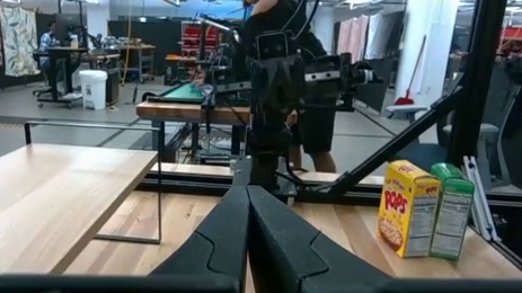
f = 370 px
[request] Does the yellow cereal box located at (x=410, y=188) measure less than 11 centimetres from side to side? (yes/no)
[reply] yes
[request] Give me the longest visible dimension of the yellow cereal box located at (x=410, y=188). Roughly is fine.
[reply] Maybe 14 centimetres.
